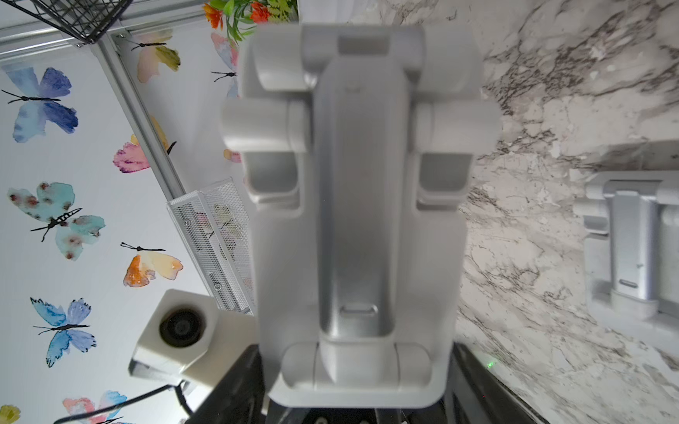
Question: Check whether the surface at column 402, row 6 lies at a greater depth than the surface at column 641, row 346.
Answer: yes

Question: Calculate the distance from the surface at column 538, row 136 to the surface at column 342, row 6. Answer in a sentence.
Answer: The distance from the surface at column 538, row 136 to the surface at column 342, row 6 is 251 millimetres.

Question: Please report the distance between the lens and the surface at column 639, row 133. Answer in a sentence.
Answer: Looking through the camera, the surface at column 639, row 133 is about 155 millimetres away.

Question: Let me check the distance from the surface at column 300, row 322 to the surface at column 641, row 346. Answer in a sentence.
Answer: The Euclidean distance from the surface at column 300, row 322 to the surface at column 641, row 346 measures 286 millimetres.

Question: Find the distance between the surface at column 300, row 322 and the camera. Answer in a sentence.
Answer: The surface at column 300, row 322 sits 82 millimetres from the camera.

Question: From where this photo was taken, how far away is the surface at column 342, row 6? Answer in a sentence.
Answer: The distance from the camera to the surface at column 342, row 6 is 307 millimetres.

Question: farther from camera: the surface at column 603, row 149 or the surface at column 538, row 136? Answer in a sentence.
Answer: Of the surface at column 603, row 149 and the surface at column 538, row 136, the camera is farther from the surface at column 538, row 136.

